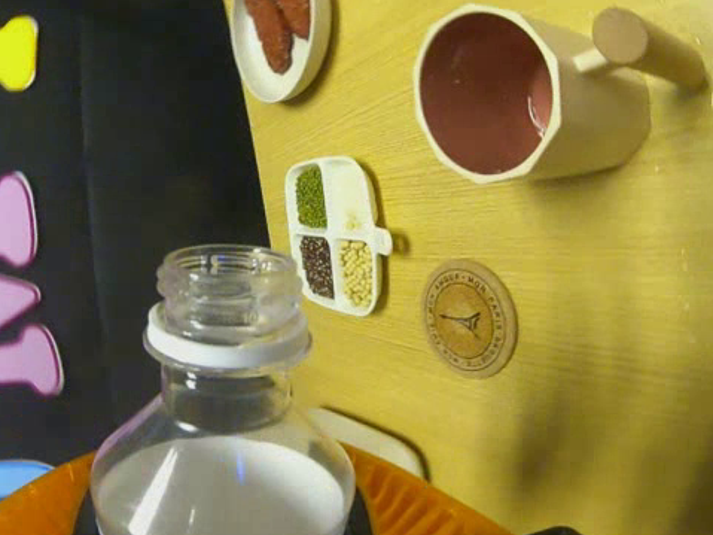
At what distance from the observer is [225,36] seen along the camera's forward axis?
0.735m

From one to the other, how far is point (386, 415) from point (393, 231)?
0.206 m

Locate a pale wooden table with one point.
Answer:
(688, 413)

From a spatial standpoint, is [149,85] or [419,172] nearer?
[419,172]

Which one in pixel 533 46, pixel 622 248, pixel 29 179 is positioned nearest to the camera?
pixel 533 46

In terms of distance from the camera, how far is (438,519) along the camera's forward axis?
0.330 ft

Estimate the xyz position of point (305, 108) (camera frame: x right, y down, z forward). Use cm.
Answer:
(-4.7, -19.2, 49.0)

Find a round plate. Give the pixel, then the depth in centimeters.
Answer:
(279,21), 45.4 centimeters

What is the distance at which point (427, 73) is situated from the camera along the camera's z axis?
19.0 centimetres

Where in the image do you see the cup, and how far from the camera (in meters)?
[524,93], 0.232 meters

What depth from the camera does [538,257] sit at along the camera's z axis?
280 millimetres

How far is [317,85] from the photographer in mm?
462

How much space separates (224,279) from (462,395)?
0.306 metres

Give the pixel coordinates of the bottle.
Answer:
[221,474]

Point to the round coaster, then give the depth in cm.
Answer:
(469, 319), 33.6 cm

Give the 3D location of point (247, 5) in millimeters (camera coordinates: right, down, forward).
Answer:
(-110, -360, 496)

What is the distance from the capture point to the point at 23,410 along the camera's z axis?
543 millimetres

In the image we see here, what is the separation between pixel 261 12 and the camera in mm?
479

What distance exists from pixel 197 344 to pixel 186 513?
0.133 ft

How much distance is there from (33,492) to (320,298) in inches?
15.98

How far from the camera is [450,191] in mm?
337

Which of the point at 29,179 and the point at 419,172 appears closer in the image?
the point at 419,172
